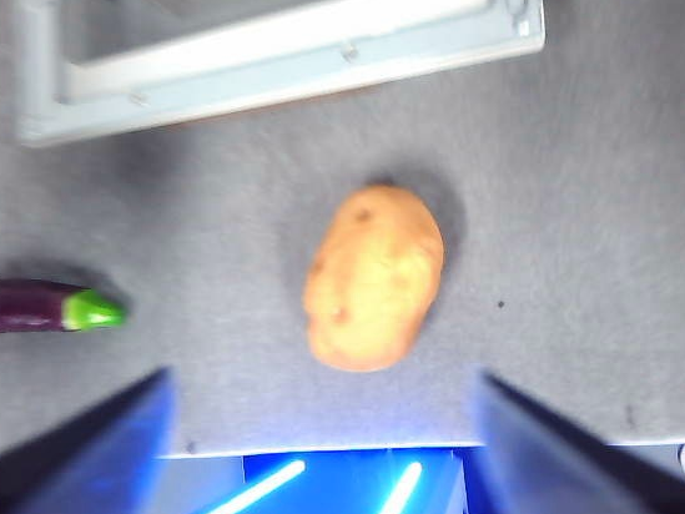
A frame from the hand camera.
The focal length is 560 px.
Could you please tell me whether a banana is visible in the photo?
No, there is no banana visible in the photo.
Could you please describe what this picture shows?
A potato-like object rests on a grey surface between a dark purple item with a green tip and a pale frame, with blurry gripper fingers and bright blue-lit strips along the bottom edge.
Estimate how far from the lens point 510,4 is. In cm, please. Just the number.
24.6
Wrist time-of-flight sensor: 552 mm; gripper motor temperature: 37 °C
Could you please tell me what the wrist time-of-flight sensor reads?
The wrist time-of-flight sensor reads 552 mm.
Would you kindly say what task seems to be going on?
Possibly reaching for an object to pick up
